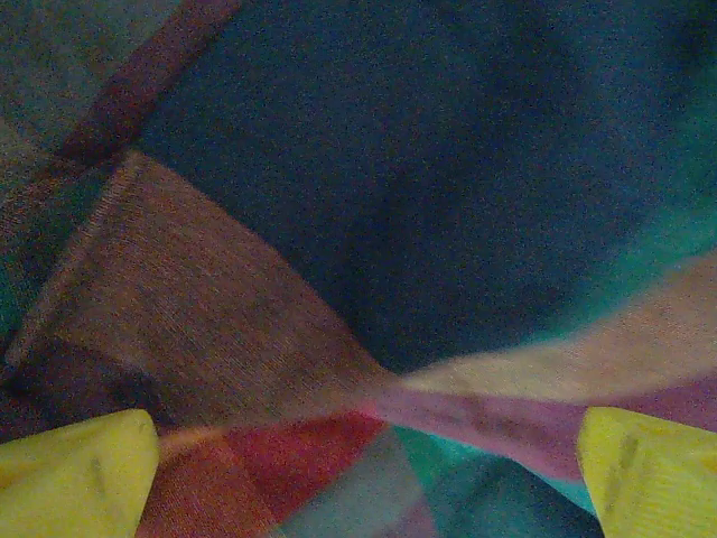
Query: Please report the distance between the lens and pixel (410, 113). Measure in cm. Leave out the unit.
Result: 12.6
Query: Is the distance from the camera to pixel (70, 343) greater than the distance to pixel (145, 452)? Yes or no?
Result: yes
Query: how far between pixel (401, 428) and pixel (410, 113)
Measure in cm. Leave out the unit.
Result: 11.1
